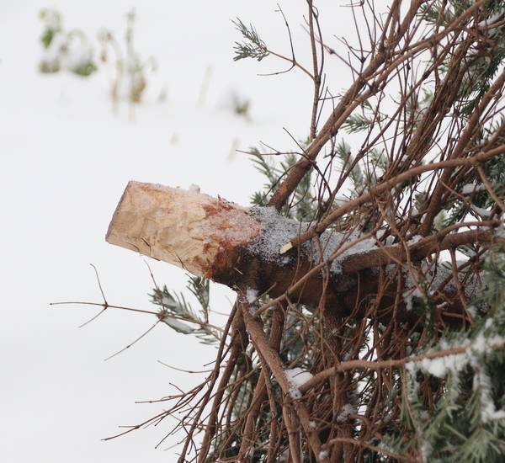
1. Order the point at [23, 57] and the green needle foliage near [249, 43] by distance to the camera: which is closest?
The green needle foliage near [249, 43].
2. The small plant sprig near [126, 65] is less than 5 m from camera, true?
Yes.
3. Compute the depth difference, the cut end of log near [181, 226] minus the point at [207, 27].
-1.81 m.
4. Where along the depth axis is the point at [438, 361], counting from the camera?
0.87 m.
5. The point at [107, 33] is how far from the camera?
2.58 m.
